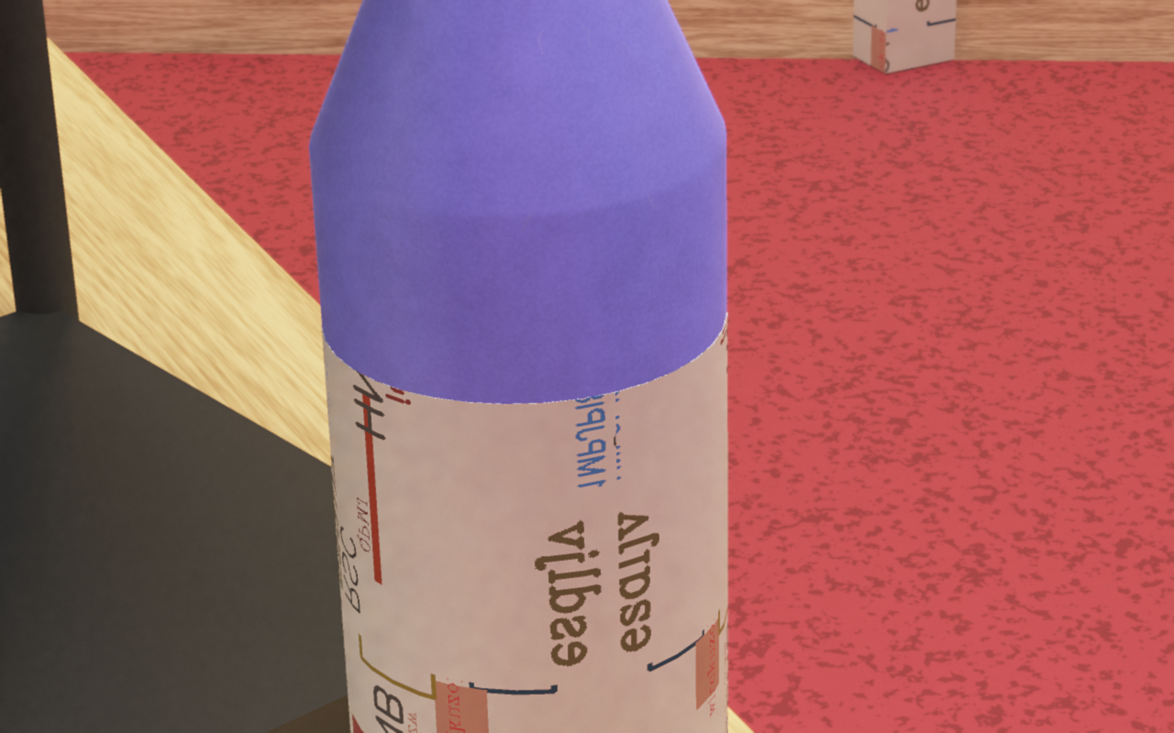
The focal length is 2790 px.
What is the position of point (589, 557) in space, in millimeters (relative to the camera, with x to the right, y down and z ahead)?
(0, 35, 506)

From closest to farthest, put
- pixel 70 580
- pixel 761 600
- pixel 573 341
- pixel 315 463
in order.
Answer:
pixel 573 341 < pixel 70 580 < pixel 315 463 < pixel 761 600

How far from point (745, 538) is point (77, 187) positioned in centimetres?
116.6

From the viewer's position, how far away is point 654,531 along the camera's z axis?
511 mm

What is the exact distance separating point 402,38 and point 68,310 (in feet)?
1.336

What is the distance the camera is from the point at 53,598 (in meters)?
0.706

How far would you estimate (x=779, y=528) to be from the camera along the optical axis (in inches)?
82.88

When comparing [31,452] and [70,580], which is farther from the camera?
[31,452]

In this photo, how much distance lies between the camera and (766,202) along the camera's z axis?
267.1 centimetres

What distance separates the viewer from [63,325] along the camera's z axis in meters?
0.852

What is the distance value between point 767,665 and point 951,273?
68.2cm

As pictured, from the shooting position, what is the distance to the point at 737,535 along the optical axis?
209.7cm

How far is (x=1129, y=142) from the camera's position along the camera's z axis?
2.789 metres

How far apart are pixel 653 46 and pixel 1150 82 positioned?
2.535 m

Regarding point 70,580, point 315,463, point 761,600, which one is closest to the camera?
point 70,580

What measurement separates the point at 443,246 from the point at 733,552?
1.609 meters

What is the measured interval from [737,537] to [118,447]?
1.342m

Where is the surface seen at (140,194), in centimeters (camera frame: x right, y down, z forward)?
(-15.6, -6.0, 97.4)

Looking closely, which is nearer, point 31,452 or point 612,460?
point 612,460

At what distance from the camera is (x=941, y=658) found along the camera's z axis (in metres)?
1.936

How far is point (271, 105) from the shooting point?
2.939 meters

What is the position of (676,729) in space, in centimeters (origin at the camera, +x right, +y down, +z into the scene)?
(1.7, 7.0, 53.4)

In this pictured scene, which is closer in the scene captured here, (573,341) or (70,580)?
(573,341)
